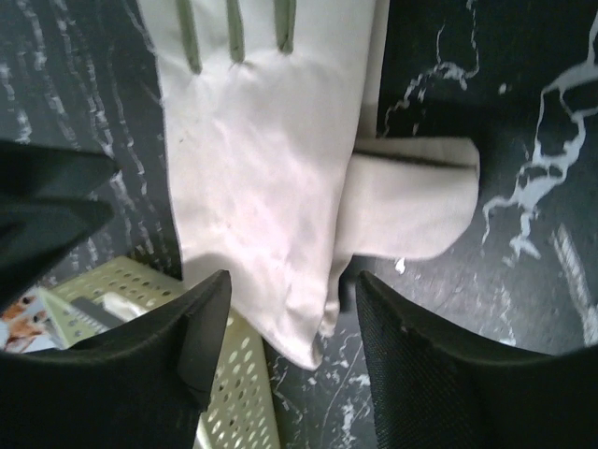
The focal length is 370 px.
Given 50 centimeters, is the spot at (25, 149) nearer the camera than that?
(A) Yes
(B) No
A
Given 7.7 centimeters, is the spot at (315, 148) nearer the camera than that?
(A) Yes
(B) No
B
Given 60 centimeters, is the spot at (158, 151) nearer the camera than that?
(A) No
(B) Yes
B
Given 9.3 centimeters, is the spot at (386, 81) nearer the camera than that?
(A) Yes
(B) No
B
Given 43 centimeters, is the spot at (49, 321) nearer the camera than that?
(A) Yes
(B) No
B
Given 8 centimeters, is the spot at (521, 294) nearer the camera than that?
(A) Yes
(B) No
B
